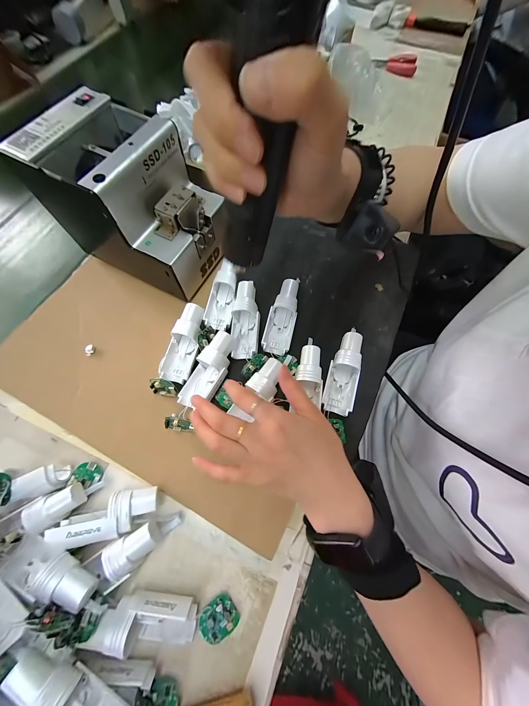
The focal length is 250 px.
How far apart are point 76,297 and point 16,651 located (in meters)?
0.358

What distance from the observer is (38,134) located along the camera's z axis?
24.8 centimetres

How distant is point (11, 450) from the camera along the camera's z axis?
0.283 m

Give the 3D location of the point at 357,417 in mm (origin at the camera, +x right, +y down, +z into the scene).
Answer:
(109, 75, 291)

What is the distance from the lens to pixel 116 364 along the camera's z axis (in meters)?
0.325

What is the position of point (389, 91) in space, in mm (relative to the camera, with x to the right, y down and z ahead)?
(262, -549, 522)

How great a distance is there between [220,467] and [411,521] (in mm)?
275

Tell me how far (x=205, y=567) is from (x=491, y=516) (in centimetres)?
25.3

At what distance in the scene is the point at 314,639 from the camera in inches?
29.92

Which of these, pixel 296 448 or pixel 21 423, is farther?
pixel 21 423

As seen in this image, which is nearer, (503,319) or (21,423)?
(503,319)

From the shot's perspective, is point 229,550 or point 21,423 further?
point 21,423

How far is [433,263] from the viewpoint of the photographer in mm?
582

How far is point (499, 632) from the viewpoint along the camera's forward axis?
198 mm

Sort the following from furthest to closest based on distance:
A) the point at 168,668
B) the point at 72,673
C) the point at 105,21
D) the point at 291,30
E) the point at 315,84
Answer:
the point at 105,21 > the point at 168,668 > the point at 72,673 > the point at 291,30 > the point at 315,84

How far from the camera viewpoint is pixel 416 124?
1.646ft

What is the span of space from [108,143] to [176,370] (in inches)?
10.97

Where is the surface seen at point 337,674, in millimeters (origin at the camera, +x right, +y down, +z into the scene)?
(213, 944, 731)

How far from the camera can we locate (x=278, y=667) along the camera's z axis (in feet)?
0.731

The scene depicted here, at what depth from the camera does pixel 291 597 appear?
9.49 inches

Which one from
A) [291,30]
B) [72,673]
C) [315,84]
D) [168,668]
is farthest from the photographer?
[168,668]

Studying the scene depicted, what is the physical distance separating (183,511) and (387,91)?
32.91 inches

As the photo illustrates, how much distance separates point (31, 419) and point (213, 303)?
0.848 ft
